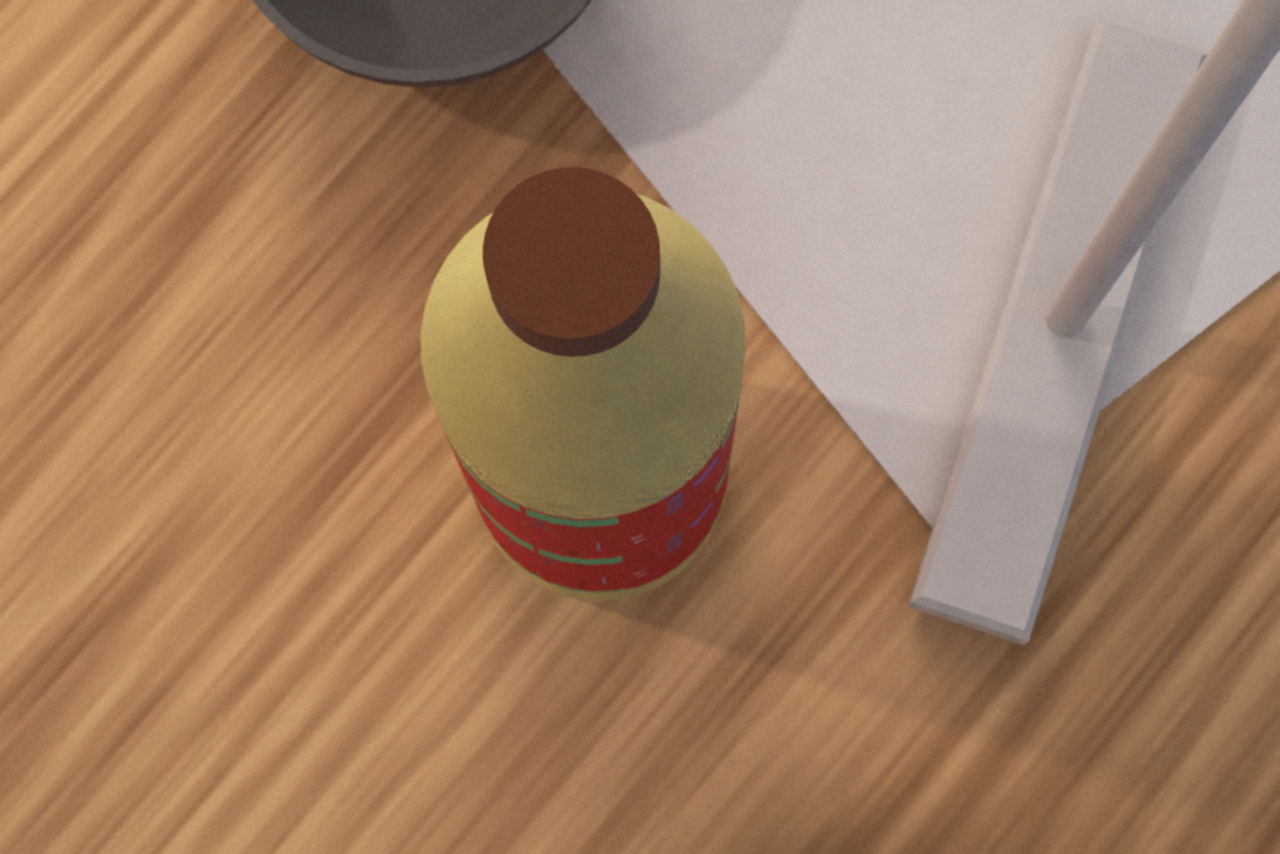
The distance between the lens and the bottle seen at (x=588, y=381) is 0.415 m.
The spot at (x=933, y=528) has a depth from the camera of 0.576 m.
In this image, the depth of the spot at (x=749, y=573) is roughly 0.582 m.
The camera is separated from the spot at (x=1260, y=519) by 0.584 m.
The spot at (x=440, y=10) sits 0.608 m from the camera.
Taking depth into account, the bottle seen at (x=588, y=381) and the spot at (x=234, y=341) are 0.205 m apart.
